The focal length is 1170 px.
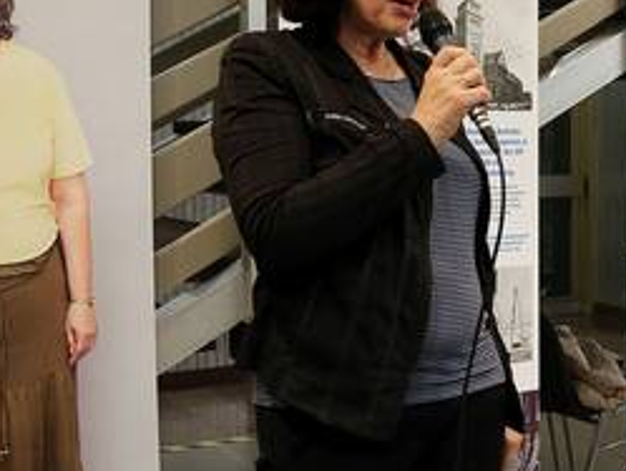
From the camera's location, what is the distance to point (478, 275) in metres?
1.47

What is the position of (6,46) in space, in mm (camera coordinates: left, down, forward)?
(578, -361, 2322)

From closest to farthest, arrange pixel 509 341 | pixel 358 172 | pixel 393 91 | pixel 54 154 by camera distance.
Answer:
pixel 358 172, pixel 393 91, pixel 54 154, pixel 509 341

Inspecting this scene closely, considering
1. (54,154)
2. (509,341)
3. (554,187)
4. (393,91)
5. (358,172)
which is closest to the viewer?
(358,172)

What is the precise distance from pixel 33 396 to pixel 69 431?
10 cm

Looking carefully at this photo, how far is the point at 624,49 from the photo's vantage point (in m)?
3.16

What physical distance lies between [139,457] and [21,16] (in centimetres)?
92

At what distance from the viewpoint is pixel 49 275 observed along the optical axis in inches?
94.0

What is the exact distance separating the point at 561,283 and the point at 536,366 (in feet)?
17.1

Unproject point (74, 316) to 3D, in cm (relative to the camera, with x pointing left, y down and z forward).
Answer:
(47, 16, 242)

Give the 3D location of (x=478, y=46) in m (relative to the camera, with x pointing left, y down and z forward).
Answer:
(-0.40, -0.46, 2.79)

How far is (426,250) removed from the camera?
1.36 metres

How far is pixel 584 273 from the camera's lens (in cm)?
799

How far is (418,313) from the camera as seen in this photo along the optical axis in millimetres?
1337

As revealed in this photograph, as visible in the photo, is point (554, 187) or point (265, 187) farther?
point (554, 187)

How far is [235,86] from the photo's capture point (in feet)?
4.53

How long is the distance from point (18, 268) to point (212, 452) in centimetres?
275

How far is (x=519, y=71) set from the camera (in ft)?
9.36

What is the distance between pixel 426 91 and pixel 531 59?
165 centimetres

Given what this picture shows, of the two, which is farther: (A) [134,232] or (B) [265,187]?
(A) [134,232]

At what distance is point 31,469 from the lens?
2387 mm

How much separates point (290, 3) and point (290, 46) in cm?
9
